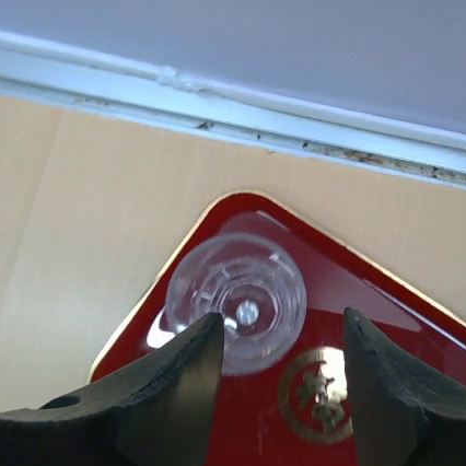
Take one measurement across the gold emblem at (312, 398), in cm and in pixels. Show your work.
Real size ~ 5.3 cm
Edges: (307, 351), (318, 440)
Size in the image = sqrt((318 - 307)**2 + (440 - 351)**2) = 90 px
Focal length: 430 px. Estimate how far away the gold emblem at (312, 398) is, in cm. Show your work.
Distance from the camera = focal length * real size / size in the image = 430 * 5.3 / 90 = 25.3 cm
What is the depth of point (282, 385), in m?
0.260
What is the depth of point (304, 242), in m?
0.271
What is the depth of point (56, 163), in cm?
27.9
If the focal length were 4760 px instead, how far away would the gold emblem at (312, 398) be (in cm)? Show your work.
Distance from the camera = focal length * real size / size in the image = 4760 * 5.3 / 90 = 280.3 cm
